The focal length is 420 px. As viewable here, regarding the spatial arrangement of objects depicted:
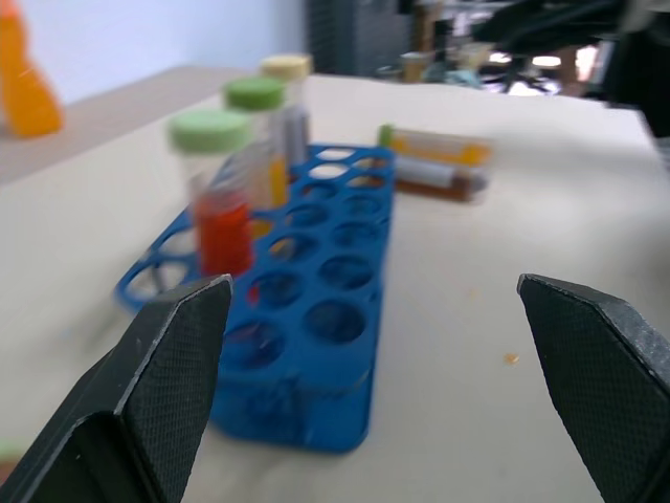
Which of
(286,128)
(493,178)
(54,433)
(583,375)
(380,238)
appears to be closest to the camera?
(54,433)

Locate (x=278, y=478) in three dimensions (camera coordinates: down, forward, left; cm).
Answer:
(9.4, 16.9, 2.3)

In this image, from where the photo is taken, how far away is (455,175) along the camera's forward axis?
0.357 meters

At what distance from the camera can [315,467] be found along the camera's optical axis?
17.2 centimetres

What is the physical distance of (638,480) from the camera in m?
0.063

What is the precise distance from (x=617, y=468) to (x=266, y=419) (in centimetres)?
15.2

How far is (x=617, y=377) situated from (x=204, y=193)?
164 mm

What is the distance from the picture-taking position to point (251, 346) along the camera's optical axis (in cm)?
18.4

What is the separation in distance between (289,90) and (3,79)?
0.426 m

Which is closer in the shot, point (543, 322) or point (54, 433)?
point (54, 433)

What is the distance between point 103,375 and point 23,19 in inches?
24.44

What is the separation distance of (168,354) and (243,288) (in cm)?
13.7

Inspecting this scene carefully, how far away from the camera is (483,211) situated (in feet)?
1.146

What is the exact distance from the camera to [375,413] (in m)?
0.193

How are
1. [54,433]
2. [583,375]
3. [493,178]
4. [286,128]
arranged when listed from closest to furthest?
[54,433]
[583,375]
[286,128]
[493,178]

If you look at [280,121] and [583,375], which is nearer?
[583,375]

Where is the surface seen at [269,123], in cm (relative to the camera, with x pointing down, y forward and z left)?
(-7.3, 23.5, 3.8)

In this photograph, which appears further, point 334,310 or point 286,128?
point 286,128

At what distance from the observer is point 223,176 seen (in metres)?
0.183

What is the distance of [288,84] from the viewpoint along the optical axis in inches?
11.28

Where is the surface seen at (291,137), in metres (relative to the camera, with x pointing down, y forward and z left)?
(-0.085, 0.309, 0.033)

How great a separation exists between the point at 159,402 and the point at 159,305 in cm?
1.7

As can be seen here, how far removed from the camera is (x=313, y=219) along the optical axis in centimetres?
26.6
